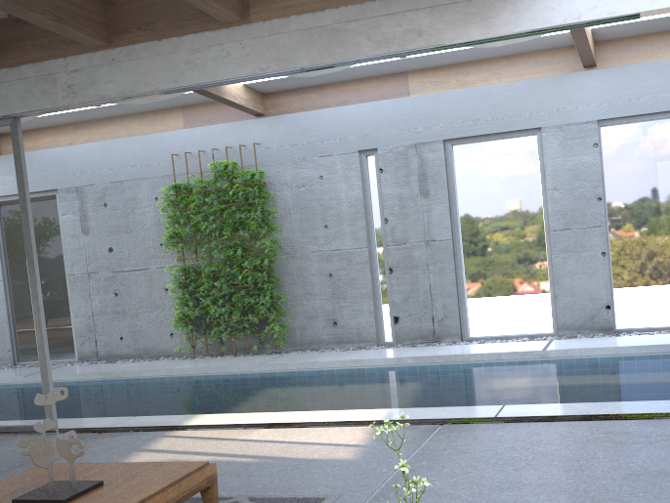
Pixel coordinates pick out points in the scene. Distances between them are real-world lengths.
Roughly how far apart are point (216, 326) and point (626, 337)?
521 centimetres

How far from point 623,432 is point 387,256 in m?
5.59

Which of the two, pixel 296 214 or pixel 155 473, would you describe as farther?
pixel 296 214

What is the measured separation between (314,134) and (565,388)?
5.06 meters

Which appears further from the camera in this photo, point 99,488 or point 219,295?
point 219,295

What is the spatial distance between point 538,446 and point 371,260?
5.71m

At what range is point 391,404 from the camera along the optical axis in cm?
756

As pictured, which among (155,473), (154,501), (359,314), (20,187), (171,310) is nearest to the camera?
(154,501)

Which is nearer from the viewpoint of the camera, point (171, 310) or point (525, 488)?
point (525, 488)

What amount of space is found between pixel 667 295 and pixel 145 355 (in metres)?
6.96

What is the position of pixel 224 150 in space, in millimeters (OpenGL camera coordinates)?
(-1452, 1319, -11569)

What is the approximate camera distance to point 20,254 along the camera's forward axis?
770 centimetres

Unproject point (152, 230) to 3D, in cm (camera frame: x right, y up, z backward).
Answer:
(-248, 29, -1201)

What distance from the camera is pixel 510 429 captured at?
235 inches

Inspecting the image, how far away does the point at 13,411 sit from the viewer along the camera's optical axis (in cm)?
783

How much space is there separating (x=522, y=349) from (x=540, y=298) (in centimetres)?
102

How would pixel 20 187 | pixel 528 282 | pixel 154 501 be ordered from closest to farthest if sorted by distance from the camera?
pixel 154 501, pixel 20 187, pixel 528 282

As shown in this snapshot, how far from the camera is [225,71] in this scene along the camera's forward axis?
6.76 metres

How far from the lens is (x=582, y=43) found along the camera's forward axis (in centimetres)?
895

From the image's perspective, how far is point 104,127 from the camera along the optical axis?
12309 mm

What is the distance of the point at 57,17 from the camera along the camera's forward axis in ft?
21.3

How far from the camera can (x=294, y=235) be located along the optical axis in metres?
11.3

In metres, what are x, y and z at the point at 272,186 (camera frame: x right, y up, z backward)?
(-0.81, 0.85, -11.35)
